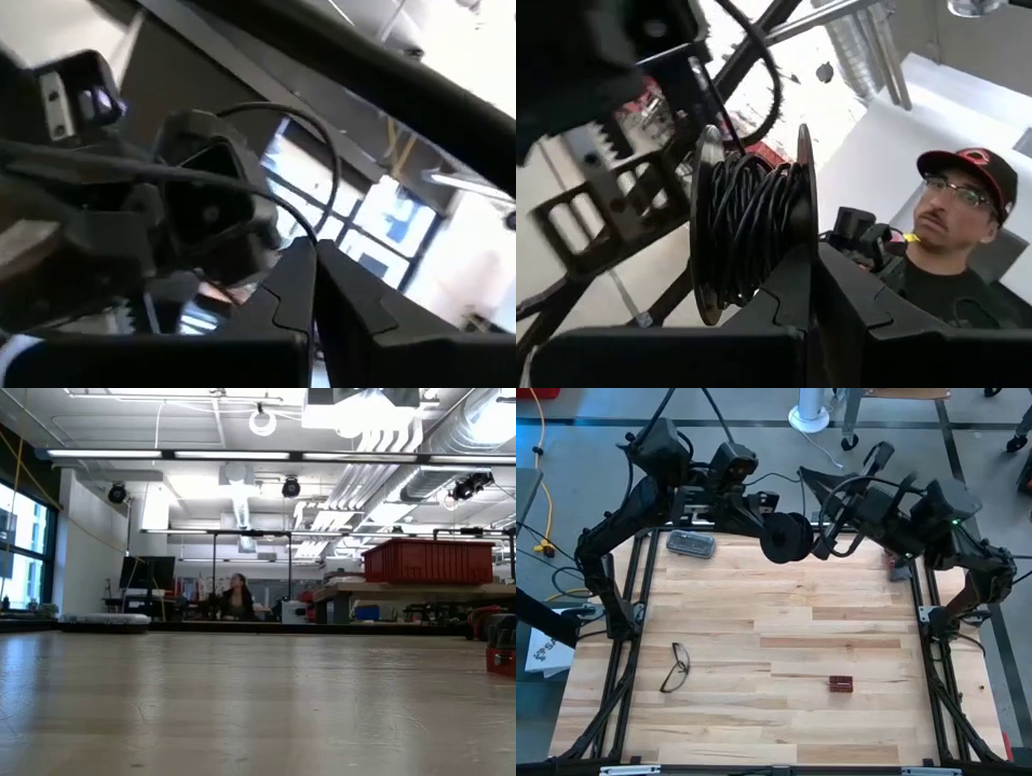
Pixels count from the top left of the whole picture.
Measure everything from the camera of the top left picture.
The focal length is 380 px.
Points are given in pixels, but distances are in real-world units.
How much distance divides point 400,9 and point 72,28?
95.14 inches

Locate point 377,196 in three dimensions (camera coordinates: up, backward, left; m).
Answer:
(-0.020, -4.491, -1.428)

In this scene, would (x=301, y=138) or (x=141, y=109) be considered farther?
(x=301, y=138)

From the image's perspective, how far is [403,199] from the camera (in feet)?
15.268

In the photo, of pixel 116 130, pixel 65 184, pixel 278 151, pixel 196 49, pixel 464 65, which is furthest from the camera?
pixel 278 151

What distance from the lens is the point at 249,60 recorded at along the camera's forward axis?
11.336 feet

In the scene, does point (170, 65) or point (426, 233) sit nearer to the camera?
point (170, 65)

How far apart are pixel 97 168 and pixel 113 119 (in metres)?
0.069

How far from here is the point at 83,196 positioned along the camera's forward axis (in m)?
0.152

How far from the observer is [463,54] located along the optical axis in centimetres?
275.9

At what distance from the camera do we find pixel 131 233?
156mm

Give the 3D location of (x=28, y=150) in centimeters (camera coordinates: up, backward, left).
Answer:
(1.4, -12.4, 7.3)

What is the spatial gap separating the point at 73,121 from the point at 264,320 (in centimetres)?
17.3

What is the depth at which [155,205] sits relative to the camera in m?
0.179

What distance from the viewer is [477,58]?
2698 mm

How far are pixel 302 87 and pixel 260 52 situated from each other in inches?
21.90

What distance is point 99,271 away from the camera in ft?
0.495
